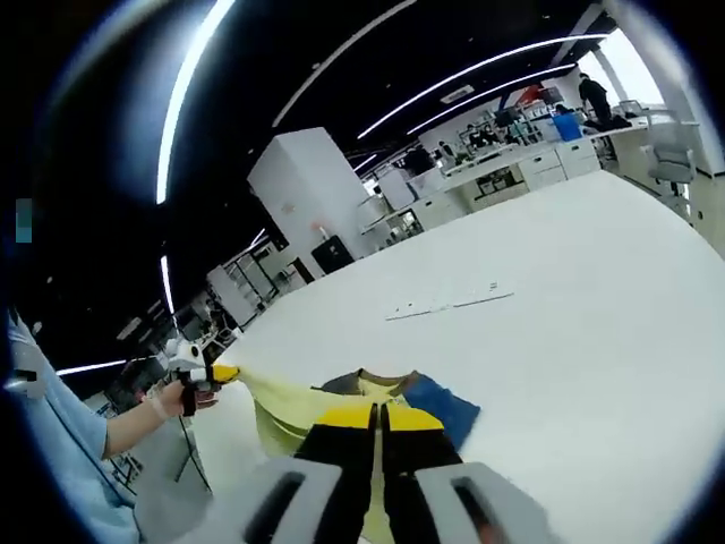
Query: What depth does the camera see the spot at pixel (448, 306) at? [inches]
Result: 18
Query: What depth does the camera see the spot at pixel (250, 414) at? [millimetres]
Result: 487
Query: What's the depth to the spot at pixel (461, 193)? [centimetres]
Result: 250
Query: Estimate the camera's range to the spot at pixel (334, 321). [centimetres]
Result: 73
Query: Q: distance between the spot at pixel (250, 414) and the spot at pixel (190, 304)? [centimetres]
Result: 603
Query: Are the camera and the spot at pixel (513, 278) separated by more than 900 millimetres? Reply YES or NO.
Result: NO.
